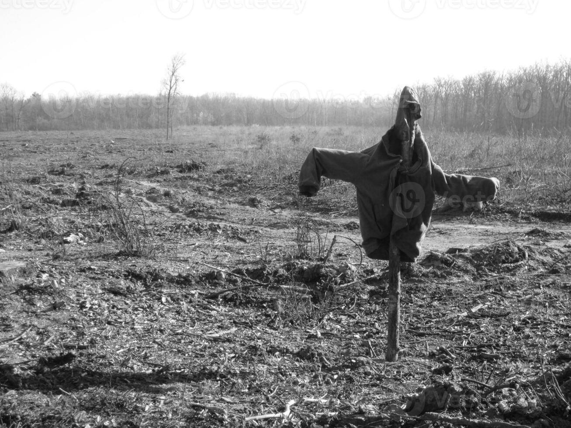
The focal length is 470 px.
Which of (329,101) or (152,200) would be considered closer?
(152,200)

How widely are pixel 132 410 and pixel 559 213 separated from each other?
799 centimetres

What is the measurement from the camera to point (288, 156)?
15375 millimetres

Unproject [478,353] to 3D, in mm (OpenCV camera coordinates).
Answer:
(1418, 1027, 3449)

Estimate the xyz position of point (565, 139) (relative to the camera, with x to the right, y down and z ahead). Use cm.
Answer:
(937, -250, 1565)

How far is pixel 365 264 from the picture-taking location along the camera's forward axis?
5566 millimetres

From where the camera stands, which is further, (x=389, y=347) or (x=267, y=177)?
(x=267, y=177)

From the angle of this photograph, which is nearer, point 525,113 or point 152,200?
point 152,200

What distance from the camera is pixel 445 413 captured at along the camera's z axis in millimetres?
2438

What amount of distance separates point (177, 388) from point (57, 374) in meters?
0.76

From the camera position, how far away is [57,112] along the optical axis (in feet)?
195

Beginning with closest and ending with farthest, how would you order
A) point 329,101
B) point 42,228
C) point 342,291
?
point 342,291
point 42,228
point 329,101

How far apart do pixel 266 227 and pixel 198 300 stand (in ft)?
12.3

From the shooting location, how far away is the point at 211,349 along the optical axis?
340cm

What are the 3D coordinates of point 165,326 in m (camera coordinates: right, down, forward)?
(-0.95, 0.90, 3.74)

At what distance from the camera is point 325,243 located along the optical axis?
6.34m

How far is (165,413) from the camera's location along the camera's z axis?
258 centimetres

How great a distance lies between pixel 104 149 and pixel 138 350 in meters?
20.1

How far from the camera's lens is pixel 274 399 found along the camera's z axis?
9.08 feet

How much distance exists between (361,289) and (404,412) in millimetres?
2330

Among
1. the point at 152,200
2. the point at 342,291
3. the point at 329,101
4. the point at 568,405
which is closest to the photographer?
the point at 568,405

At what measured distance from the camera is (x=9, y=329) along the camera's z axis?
3332 mm

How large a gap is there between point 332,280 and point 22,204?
18.6 ft
